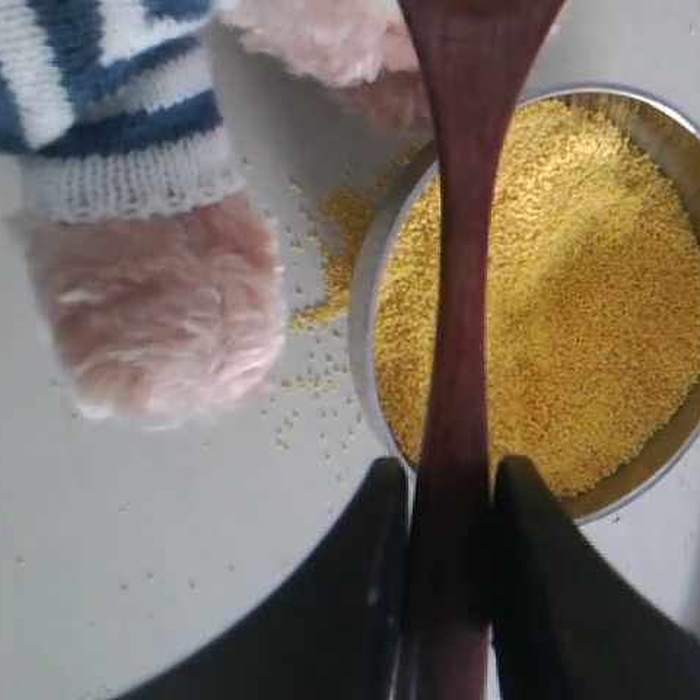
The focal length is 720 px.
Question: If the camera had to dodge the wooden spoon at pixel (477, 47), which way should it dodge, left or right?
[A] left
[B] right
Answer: A

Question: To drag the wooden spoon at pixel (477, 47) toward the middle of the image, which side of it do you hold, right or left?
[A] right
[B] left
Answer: B

